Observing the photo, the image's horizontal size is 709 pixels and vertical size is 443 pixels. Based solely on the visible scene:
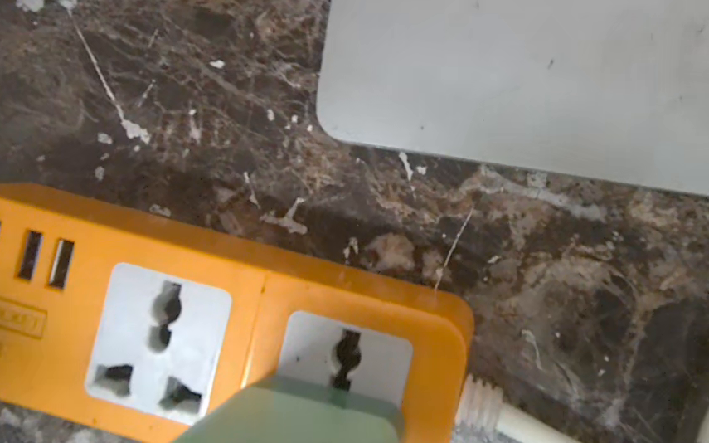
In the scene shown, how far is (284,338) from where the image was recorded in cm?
15.6

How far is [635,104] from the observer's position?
0.479ft

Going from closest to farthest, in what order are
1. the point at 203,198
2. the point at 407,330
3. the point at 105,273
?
the point at 407,330, the point at 105,273, the point at 203,198

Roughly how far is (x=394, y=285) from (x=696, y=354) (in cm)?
9.4

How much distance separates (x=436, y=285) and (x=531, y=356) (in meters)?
0.036

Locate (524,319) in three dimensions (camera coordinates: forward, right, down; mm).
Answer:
(170, 53, 28)

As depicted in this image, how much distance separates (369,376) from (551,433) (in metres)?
0.059

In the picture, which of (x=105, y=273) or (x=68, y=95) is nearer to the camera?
(x=105, y=273)

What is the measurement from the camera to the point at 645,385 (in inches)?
6.34

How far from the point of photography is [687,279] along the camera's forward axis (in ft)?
0.514

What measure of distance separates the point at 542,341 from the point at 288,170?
0.312ft

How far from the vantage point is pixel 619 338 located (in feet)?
0.533

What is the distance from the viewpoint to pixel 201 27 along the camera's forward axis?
7.60 inches

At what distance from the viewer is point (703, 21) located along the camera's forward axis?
0.459 feet

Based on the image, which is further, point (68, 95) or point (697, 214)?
point (68, 95)

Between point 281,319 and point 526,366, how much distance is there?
75 mm

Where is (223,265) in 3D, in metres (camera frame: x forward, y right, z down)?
(0.160, -0.033, 0.010)

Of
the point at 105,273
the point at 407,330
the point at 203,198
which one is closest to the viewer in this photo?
the point at 407,330

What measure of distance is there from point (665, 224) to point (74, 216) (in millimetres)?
171

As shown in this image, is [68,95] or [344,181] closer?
[344,181]

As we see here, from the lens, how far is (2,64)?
0.692 ft

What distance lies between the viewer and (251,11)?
0.619ft

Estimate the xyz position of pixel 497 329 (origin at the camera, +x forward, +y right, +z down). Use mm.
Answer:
(172, 45, 31)
